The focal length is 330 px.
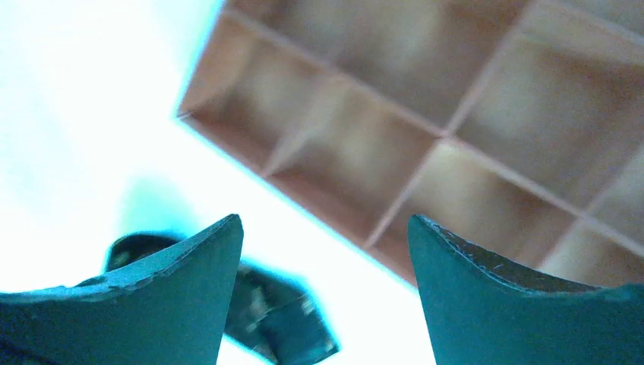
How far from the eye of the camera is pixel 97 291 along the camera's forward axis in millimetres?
69

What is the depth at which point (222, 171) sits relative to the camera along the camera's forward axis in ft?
0.944

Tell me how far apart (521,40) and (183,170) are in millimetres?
286

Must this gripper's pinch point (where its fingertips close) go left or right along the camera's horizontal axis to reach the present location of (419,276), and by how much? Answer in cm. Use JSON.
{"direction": "right", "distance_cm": 3.9}

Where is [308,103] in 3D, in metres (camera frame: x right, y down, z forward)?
(-0.013, -0.063, 0.259)

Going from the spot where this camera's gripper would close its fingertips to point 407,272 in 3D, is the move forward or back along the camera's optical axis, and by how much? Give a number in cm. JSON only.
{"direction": "forward", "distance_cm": 7.1}

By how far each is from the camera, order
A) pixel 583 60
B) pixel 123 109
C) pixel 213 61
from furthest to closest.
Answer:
pixel 123 109, pixel 213 61, pixel 583 60

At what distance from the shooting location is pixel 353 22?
0.243 metres

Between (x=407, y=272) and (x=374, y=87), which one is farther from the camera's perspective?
(x=374, y=87)

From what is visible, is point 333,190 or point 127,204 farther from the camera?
point 127,204

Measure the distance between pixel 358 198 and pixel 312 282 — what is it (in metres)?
0.082

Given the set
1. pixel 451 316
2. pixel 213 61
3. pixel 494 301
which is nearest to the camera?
pixel 494 301

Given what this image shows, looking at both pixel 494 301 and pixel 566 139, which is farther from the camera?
pixel 566 139

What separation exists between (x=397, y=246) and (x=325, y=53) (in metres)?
0.156

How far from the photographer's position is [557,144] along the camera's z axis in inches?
8.37

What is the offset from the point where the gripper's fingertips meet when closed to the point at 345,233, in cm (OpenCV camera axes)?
(1.5, 1.7, 7.7)

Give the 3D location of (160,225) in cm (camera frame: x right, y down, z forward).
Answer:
(-15.8, 4.1, 31.4)

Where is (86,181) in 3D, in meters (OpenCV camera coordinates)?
(-0.248, -0.002, 0.336)

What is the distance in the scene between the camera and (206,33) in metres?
0.280

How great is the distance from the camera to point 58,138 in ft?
1.123

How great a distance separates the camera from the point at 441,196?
0.237 m

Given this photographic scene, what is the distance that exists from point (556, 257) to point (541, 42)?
0.142 meters

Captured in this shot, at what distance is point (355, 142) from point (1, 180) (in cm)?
41.8

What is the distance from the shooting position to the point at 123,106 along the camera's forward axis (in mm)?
313

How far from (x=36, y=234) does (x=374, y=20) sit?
16.67 inches

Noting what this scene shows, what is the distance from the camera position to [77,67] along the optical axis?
12.82 inches

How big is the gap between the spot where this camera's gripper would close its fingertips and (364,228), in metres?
0.099
